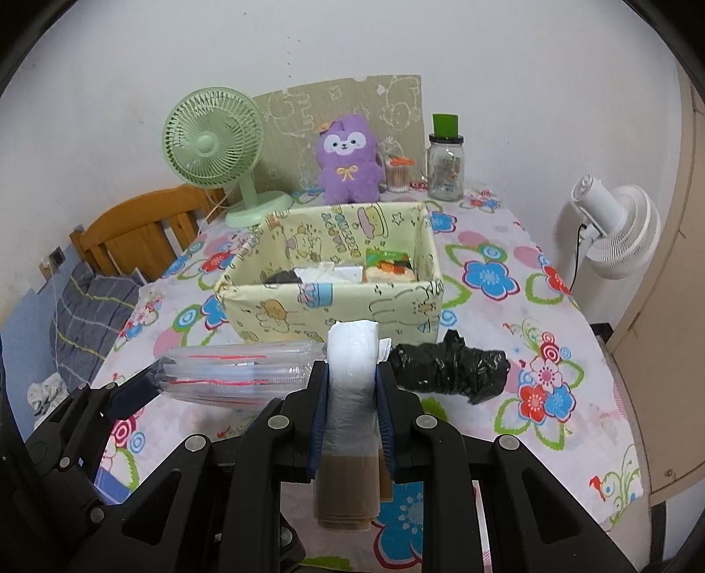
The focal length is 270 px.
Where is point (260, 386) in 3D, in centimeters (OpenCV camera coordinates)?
(-4.2, 4.0, 11.9)

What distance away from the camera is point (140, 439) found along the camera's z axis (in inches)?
8.32

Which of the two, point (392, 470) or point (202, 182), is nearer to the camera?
point (392, 470)

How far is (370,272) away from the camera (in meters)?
0.281

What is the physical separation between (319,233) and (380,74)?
0.465 m

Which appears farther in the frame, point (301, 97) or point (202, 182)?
point (301, 97)

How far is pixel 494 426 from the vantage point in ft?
0.635

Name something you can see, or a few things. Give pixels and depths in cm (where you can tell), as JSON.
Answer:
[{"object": "crumpled black bag roll", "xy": [450, 366], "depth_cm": 20.7}, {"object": "box", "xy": [331, 309], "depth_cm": 21.4}, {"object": "white fan", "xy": [617, 234]}]

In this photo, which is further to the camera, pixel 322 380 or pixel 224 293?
pixel 224 293

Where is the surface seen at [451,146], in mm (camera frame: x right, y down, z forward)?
(199, -305, 443)

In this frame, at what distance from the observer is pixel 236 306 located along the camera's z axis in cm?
22.5

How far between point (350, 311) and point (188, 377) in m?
0.130

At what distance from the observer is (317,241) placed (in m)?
0.342

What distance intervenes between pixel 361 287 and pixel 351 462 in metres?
0.127

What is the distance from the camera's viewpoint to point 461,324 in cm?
28.2

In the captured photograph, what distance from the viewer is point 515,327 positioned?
265mm

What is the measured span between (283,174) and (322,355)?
0.653 metres

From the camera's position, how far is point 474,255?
0.371 metres
